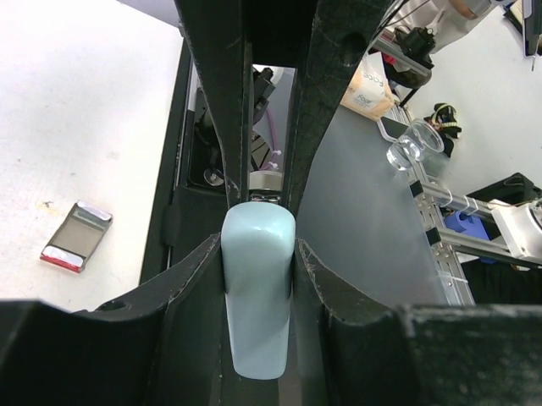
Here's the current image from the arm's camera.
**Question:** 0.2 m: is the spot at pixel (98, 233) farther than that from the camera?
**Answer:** Yes

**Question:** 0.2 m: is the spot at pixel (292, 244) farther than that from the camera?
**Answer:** No

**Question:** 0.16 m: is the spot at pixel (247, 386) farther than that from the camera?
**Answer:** Yes

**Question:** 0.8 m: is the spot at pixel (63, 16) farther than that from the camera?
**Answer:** No

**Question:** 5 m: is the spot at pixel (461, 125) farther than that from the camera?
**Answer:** No

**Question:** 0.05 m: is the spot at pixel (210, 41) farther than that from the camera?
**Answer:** Yes

